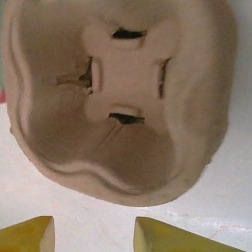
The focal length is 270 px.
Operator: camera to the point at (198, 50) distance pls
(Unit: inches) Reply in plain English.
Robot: It's roughly 3.8 inches from the lens.
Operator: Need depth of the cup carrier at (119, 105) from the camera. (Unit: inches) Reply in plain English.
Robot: 6.2 inches.
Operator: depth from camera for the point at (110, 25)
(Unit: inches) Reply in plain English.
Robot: Estimated at 5.8 inches.
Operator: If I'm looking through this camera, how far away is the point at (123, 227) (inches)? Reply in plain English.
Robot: The point at (123, 227) sits about 9.4 inches away.
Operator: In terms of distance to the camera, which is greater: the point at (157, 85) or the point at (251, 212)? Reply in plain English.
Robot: The more distant is the point at (251, 212).
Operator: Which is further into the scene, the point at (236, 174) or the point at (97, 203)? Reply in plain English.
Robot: The point at (97, 203) is further away.
